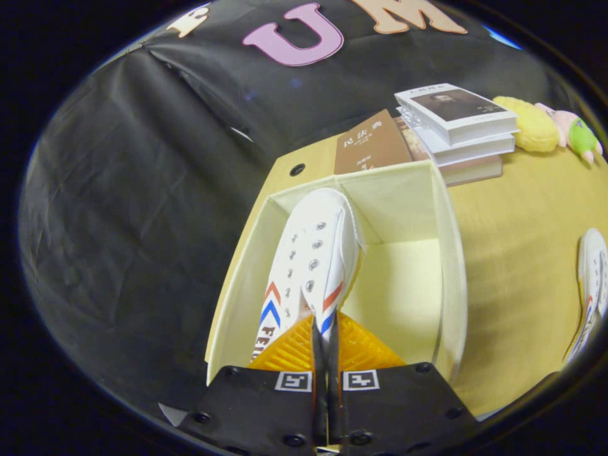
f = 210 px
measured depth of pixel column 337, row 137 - 625 mm
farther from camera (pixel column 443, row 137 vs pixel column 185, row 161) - pixel column 185, row 161
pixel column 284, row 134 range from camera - 832 mm
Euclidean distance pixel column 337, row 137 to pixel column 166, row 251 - 710 mm
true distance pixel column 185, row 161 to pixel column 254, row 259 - 670 mm
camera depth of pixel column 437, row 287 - 214 mm
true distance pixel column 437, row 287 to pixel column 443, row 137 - 267 mm
